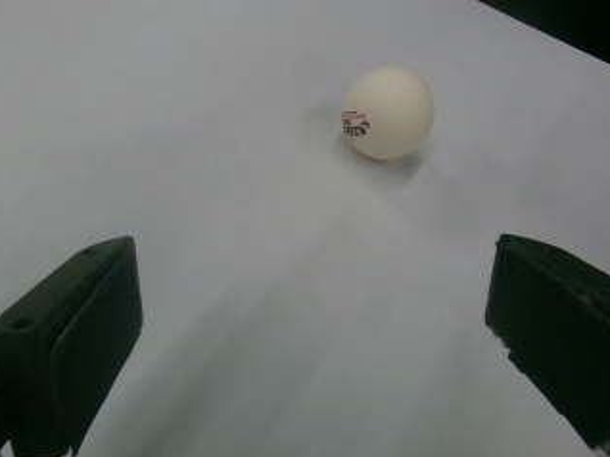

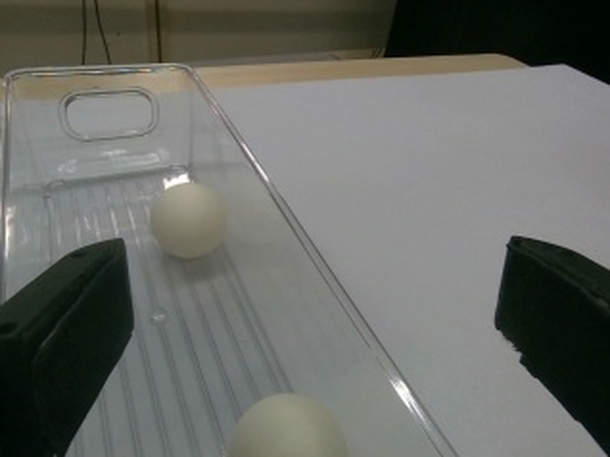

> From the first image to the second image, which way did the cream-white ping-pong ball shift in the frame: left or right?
left
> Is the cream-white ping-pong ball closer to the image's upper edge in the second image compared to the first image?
no
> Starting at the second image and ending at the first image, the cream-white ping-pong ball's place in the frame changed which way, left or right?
right
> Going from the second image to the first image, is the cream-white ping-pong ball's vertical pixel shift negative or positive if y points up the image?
positive
